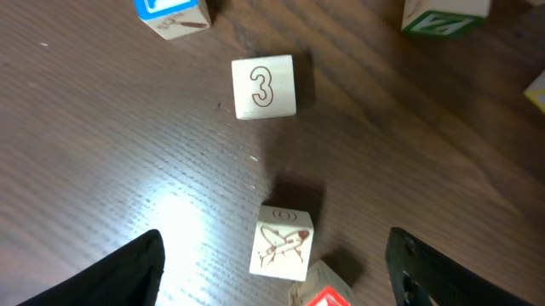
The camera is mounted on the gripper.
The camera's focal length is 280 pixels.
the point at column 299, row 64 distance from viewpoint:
16.6cm
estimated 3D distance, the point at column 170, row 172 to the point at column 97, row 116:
5.7cm
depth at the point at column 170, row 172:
17.2cm
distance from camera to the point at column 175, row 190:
17.3cm
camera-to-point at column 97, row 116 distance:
17.0cm
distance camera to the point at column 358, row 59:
16.5cm
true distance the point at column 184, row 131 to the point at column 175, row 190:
3.8cm
